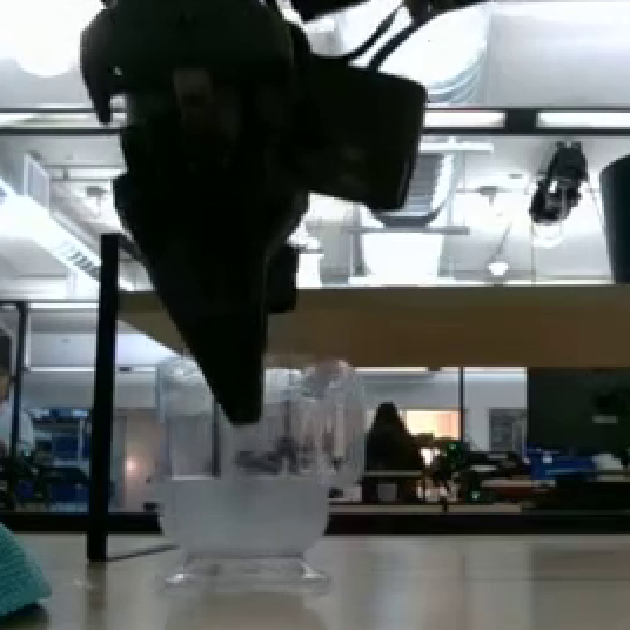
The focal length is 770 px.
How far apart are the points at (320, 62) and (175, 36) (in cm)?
9.8
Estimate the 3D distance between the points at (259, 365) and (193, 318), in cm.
2.7
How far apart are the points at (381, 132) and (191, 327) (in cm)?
9.8
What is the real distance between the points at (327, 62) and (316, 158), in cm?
3.5
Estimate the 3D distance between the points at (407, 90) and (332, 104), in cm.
2.9
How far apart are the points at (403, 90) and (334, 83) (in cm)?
2.5
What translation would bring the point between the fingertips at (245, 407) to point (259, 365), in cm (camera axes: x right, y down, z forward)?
0.6, -1.4, -0.4
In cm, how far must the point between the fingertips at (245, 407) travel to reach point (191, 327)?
3.3
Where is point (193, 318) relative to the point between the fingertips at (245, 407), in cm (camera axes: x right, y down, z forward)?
-1.6, -3.0, -0.9
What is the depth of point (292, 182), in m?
0.253
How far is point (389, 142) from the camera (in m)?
0.277
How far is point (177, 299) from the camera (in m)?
0.258
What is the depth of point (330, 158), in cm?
29.8
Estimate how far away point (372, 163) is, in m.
0.296
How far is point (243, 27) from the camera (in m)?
0.198
